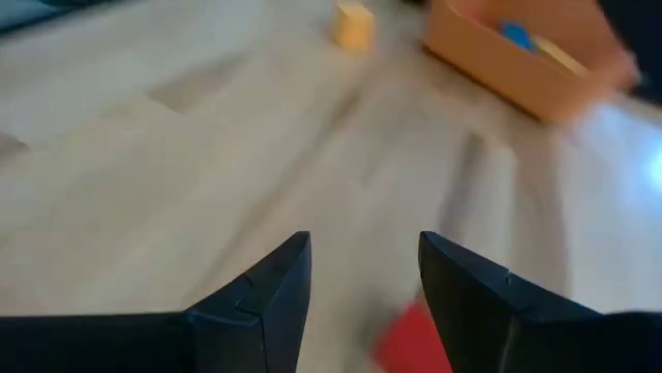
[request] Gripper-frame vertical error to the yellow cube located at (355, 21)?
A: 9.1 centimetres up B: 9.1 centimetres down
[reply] A
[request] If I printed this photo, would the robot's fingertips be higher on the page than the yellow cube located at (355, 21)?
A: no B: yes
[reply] A
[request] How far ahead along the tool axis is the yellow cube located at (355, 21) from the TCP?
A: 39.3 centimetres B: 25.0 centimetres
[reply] B
